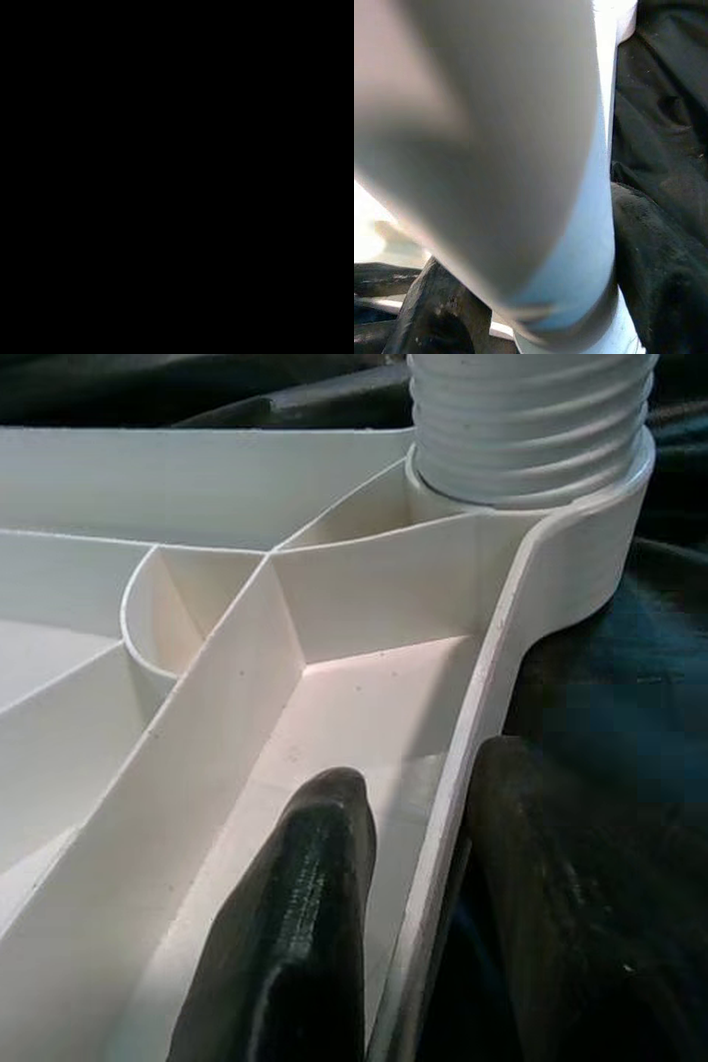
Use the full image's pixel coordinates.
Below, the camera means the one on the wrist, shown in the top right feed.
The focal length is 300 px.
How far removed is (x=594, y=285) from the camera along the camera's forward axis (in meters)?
0.06

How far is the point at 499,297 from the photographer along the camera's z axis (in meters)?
0.06

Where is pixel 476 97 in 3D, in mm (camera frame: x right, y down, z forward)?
(-8, -12, 45)

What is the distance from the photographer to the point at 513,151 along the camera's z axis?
2.00 inches

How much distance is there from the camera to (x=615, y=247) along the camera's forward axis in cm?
6.6

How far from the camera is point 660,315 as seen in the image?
60 millimetres

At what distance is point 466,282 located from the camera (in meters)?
0.06

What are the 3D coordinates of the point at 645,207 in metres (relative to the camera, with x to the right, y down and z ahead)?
(0.026, 0.007, 0.069)

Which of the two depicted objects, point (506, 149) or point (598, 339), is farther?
point (598, 339)

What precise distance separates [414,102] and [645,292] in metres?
0.06

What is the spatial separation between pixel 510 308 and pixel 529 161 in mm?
33

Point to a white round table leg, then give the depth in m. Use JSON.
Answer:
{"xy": [501, 147], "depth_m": 0.050}

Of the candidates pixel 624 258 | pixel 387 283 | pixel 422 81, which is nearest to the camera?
pixel 422 81

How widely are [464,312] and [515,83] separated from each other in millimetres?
47

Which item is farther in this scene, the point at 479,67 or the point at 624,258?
the point at 624,258

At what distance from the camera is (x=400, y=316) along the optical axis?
0.06m

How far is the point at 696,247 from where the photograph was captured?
0.199 feet

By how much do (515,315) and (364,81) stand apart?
0.05 metres
